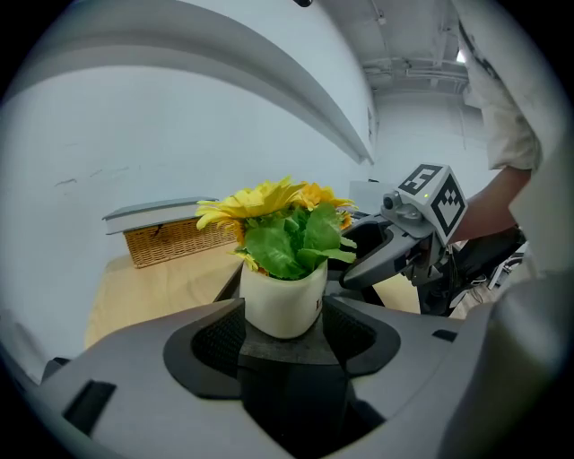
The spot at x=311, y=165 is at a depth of 0.830 metres.
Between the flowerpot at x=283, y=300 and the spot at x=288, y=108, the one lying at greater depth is the spot at x=288, y=108.
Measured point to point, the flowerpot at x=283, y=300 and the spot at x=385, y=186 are 1.008 metres apart.
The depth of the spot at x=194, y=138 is 0.321 metres.
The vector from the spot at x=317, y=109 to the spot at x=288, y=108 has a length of 0.318 metres.
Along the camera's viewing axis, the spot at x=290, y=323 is 0.122 metres out.
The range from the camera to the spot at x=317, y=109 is 0.727 metres.
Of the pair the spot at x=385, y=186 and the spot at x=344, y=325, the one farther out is the spot at x=385, y=186.
